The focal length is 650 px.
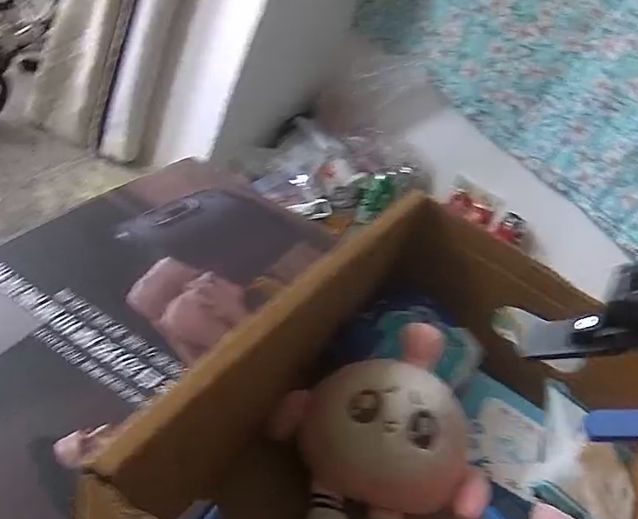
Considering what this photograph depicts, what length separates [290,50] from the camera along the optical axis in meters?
1.70

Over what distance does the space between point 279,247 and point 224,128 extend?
0.99m

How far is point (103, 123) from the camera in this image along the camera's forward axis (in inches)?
63.90

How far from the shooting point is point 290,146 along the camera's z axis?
1846 millimetres

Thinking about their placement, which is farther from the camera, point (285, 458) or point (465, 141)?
point (465, 141)

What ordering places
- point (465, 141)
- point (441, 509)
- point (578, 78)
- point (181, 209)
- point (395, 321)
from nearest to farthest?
1. point (441, 509)
2. point (395, 321)
3. point (181, 209)
4. point (578, 78)
5. point (465, 141)

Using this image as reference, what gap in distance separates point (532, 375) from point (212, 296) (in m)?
0.29

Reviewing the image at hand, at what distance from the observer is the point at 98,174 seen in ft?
5.15

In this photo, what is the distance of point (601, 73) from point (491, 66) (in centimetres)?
32.0

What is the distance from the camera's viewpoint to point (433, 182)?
79.54 inches

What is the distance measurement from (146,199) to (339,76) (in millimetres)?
1386

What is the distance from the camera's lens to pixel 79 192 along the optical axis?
146.7cm

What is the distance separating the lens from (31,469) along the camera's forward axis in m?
0.36

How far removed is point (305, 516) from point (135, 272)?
0.32 meters

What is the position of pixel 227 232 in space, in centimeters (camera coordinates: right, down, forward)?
(-9.7, -3.0, 69.2)

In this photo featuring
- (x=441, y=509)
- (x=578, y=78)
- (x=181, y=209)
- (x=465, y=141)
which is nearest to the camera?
(x=441, y=509)

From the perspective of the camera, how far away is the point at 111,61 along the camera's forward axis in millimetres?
1537

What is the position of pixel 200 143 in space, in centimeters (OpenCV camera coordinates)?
(-29.9, -29.9, 162.6)

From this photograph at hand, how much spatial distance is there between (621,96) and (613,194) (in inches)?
11.52

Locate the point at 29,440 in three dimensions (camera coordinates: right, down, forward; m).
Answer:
(-0.189, 0.110, 0.381)

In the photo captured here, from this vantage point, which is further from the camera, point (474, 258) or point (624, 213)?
point (624, 213)

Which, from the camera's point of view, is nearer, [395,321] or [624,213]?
[395,321]

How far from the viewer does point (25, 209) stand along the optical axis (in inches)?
52.43
